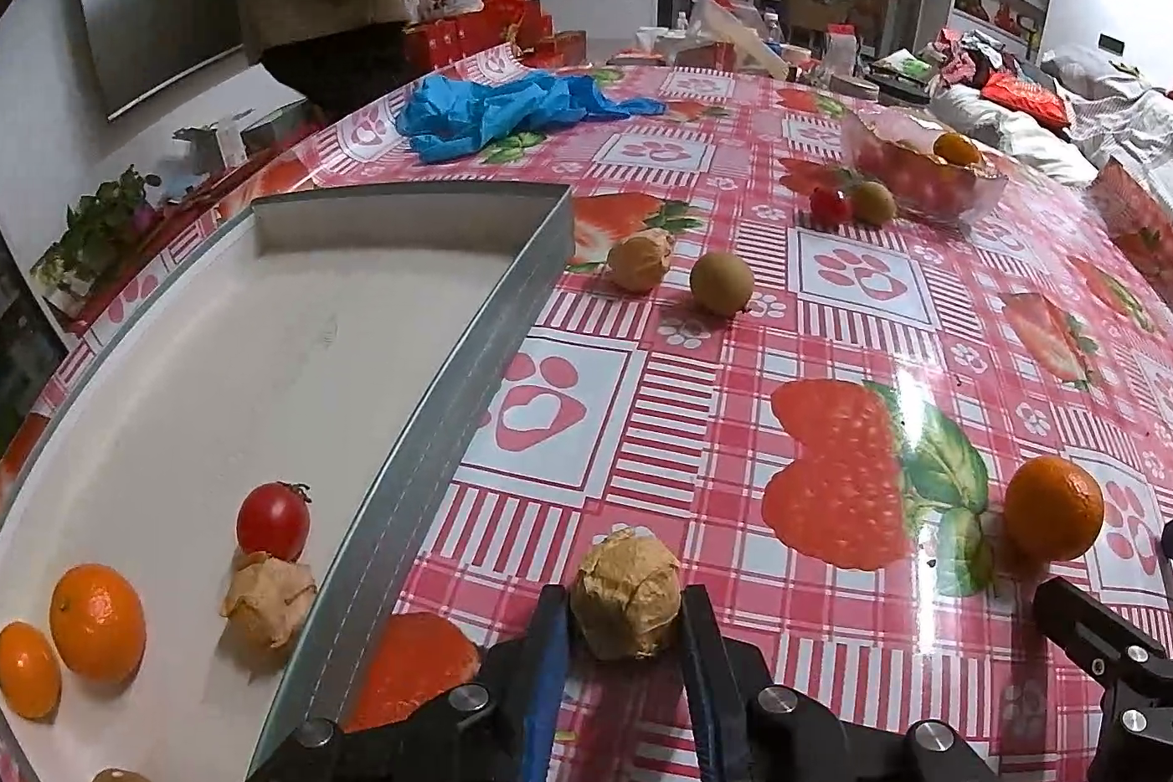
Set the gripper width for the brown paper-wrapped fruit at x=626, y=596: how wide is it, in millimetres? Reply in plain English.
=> The real width of the brown paper-wrapped fruit at x=626, y=596 is roughly 24 mm.
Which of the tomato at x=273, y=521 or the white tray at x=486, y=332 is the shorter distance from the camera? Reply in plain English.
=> Of the tomato at x=273, y=521 and the white tray at x=486, y=332, the shallower in depth is the tomato.
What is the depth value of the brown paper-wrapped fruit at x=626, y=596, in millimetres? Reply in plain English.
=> Seen from the camera, the brown paper-wrapped fruit at x=626, y=596 lies at a depth of 106 mm.
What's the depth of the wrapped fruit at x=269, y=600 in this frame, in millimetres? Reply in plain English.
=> The wrapped fruit at x=269, y=600 appears at a camera distance of 102 mm.
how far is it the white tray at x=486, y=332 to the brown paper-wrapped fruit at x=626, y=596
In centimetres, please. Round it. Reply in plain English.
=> The 3D distance between the white tray at x=486, y=332 and the brown paper-wrapped fruit at x=626, y=596 comes to 9 cm.
